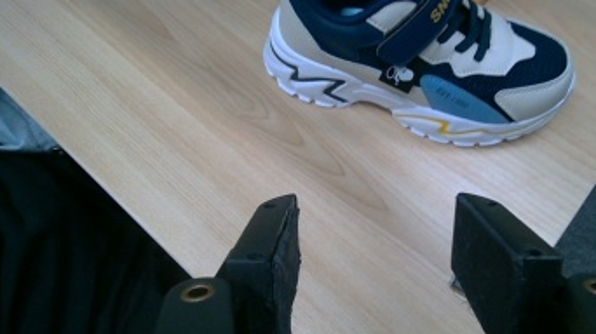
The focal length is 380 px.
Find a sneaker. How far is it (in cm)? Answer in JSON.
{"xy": [406, 49], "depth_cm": 22.0}
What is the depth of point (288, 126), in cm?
28.4
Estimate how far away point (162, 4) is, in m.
0.33
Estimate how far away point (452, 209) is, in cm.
25.9
